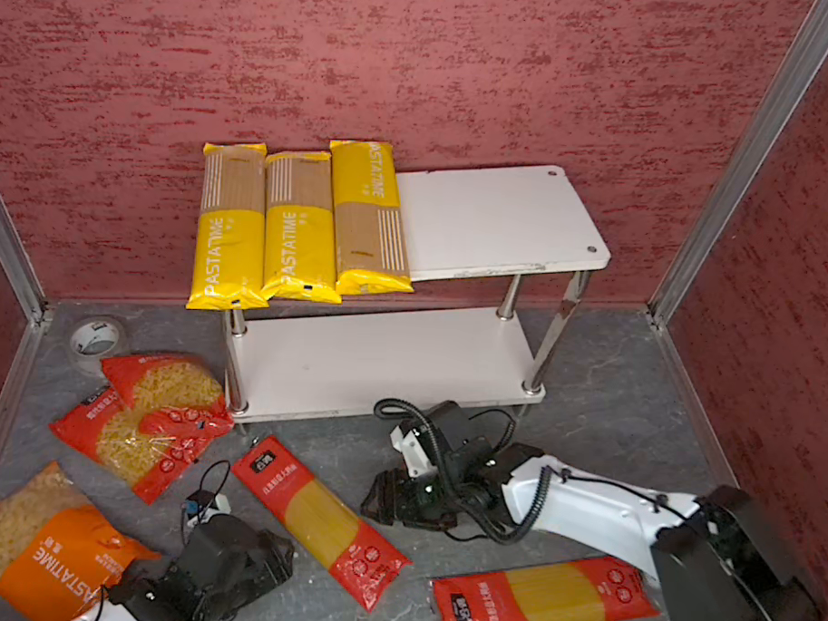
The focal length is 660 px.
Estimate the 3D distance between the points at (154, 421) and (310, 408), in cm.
23.3
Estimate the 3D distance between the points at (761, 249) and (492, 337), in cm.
41.8
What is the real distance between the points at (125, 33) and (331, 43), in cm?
27.6
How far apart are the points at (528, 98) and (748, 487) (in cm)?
69.3
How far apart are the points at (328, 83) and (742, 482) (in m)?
0.894
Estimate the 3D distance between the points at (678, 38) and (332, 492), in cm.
78.5
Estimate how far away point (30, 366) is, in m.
1.158
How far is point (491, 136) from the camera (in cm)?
98.8
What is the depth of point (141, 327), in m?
1.196
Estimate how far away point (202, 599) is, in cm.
65.4
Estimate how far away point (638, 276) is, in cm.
121.8
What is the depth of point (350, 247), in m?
0.781
